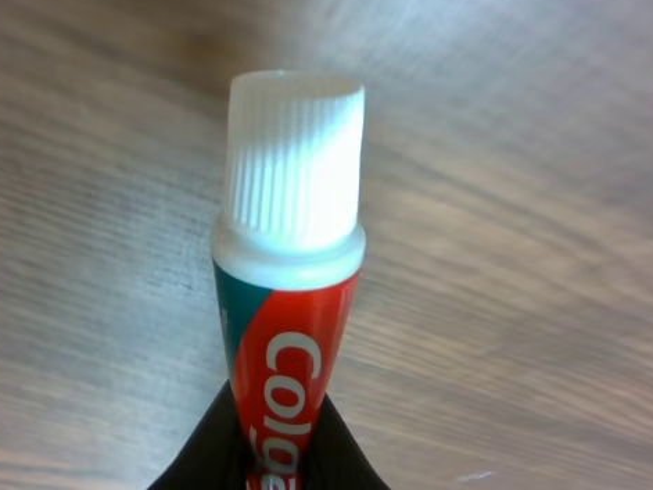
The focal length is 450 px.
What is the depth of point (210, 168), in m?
0.11
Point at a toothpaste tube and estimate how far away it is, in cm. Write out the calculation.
Location: (289, 233)
Edges: (216, 280), (355, 280)
Span in pixels = 355 - 216 = 139 px
Actual span ≈ 1.9 cm
Distance from the camera = focal length × actual span / span in pixels = 450 × 1.9 / 139 = 6.2 cm
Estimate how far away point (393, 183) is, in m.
0.11
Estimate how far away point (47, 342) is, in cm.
13.8
